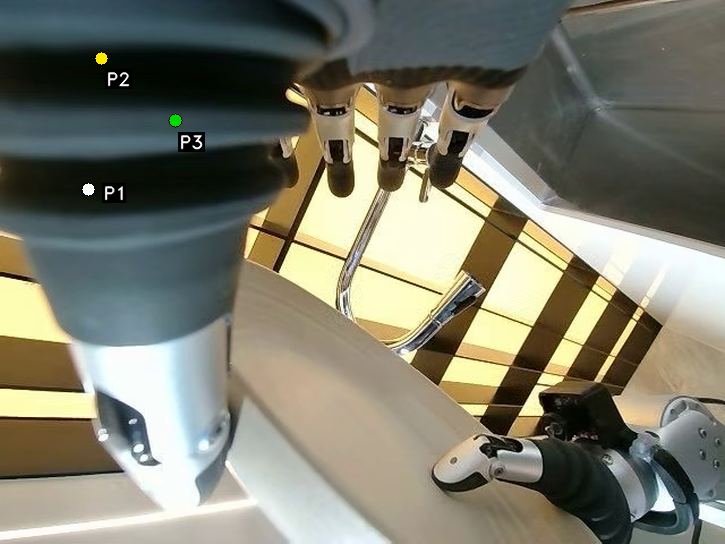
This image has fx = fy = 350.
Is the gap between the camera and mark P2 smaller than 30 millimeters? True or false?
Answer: False
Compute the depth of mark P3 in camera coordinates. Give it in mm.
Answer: Roughly 46 millimeters
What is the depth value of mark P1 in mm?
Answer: Roughly 47 millimeters
